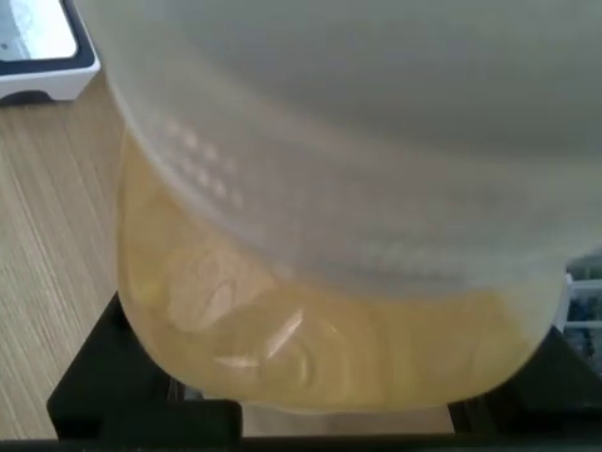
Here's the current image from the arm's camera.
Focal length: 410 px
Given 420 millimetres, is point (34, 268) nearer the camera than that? yes
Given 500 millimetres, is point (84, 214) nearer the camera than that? yes
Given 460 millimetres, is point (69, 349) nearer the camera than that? yes
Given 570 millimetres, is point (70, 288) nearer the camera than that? yes
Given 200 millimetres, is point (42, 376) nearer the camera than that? no
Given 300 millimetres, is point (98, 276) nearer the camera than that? no
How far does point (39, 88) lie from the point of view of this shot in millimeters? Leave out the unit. 323
